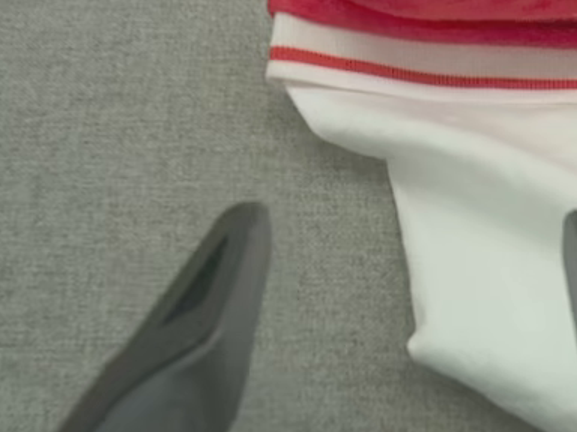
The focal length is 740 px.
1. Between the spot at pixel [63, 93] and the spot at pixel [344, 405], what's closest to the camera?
spot at pixel [344, 405]
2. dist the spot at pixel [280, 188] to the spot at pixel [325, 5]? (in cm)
4.5
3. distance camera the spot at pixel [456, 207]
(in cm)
15.7
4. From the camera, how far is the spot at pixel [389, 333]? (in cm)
15.1
